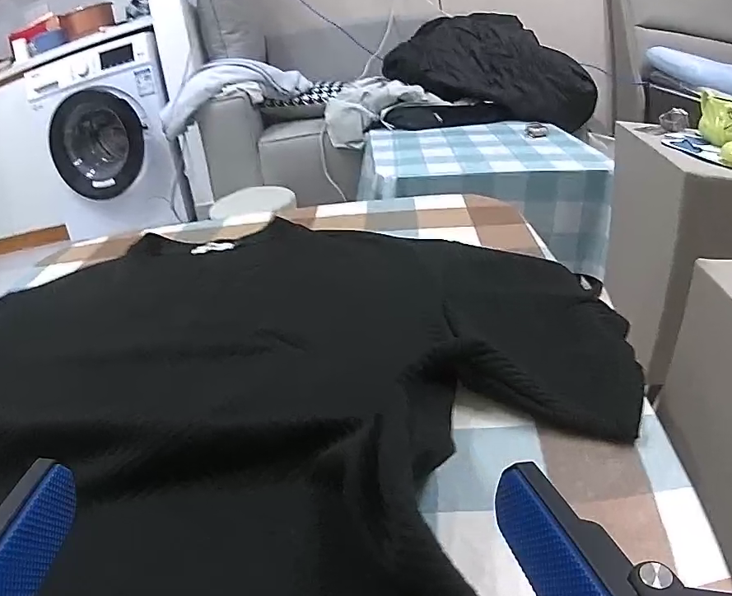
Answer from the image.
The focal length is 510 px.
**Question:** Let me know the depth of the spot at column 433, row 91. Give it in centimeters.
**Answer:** 150.8 cm

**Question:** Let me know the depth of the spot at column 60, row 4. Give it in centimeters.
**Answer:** 180.6 cm

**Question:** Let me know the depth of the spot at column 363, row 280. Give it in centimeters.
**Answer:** 43.9 cm

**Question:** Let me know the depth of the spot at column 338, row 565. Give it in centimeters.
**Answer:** 20.5 cm

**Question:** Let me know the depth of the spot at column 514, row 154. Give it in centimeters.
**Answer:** 112.0 cm

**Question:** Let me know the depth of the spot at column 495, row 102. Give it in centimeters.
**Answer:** 143.4 cm

